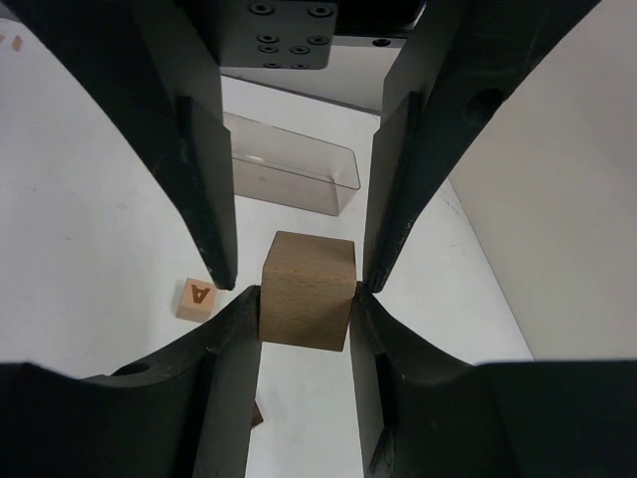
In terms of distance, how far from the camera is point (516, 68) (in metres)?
0.077

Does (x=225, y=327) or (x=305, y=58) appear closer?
(x=225, y=327)

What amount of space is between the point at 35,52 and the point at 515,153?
0.668 m

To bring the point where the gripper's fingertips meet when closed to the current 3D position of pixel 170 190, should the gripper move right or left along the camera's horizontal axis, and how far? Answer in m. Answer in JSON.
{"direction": "left", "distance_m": 0.033}

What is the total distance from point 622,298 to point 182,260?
495mm

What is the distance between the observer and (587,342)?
1.576 ft

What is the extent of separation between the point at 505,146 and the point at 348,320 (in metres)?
0.578

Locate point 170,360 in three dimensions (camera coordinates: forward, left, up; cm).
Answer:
(7.9, 3.0, -2.4)

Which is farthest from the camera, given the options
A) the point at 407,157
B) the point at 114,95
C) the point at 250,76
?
the point at 250,76

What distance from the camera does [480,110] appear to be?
0.089 m

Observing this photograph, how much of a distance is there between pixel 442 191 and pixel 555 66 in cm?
24.4

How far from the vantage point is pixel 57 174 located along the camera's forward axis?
407 mm

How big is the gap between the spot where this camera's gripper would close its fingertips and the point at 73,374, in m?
0.273

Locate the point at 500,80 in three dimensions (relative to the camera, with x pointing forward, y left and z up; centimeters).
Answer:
(8.0, -3.7, 3.3)

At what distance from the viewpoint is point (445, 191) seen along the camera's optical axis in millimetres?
694

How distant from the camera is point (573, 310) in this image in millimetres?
498

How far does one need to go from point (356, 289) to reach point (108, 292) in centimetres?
31.1

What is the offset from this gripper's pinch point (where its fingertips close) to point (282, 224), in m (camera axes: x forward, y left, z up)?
(0.348, 0.043, 0.041)

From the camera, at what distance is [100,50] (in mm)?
68

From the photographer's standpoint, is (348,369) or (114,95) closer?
(114,95)

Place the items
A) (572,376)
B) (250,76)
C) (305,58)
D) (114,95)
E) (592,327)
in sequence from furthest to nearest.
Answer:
(250,76) → (592,327) → (305,58) → (114,95) → (572,376)

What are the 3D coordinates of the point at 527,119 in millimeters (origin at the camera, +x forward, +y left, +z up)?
(574, -304, 181)

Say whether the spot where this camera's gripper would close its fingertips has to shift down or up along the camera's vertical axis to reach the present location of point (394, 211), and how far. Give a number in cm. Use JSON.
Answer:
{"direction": "up", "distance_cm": 2.8}

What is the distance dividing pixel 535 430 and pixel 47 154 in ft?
1.656

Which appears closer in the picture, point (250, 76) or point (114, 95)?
point (114, 95)

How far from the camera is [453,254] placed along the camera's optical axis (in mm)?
604

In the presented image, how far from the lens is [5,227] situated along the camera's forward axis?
356 millimetres
